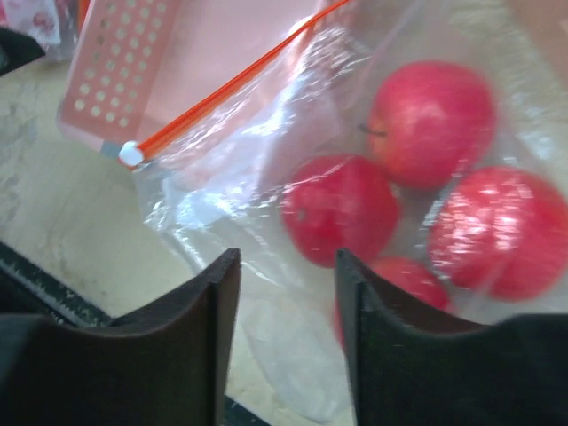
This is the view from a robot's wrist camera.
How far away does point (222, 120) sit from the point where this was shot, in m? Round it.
0.23
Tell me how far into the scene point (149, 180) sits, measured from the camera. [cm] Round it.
25
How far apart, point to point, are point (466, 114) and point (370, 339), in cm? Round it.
16
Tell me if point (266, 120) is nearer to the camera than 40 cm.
Yep.
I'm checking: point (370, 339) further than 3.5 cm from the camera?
Yep.
